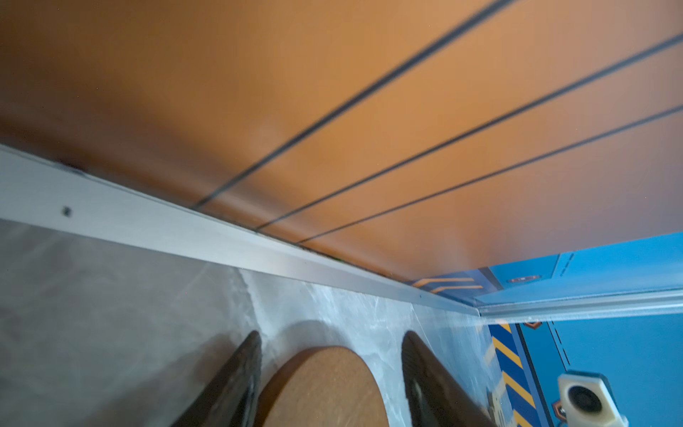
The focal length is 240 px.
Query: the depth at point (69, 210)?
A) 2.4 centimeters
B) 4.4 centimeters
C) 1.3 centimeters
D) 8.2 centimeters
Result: D) 8.2 centimeters
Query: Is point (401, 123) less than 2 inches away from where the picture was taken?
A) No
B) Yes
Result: A) No
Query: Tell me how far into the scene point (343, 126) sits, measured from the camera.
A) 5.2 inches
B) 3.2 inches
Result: B) 3.2 inches
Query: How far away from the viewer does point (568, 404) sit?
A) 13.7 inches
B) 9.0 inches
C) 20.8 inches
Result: B) 9.0 inches
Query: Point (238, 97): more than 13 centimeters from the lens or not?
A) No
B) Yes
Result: A) No
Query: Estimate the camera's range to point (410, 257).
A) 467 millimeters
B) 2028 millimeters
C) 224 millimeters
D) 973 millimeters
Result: C) 224 millimeters
